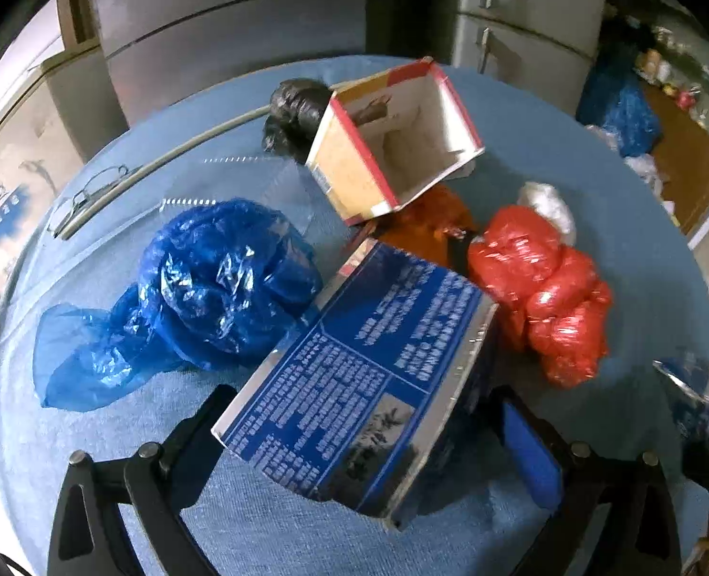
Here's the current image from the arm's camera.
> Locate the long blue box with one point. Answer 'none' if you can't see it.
363,382
